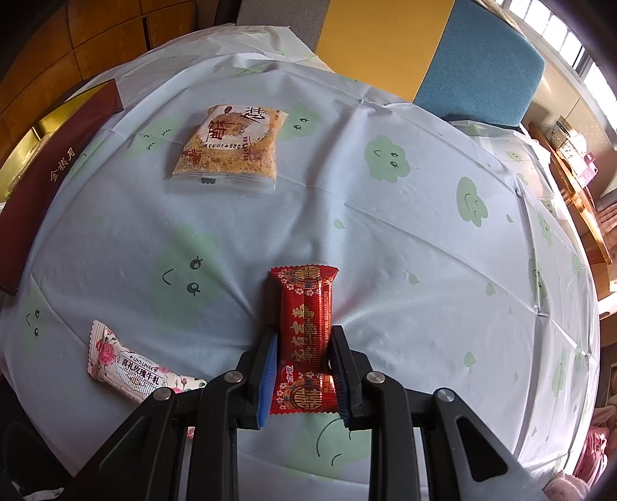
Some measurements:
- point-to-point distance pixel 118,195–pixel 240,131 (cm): 10.8
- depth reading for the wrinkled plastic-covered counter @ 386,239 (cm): 15.4
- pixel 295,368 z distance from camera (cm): 10.7
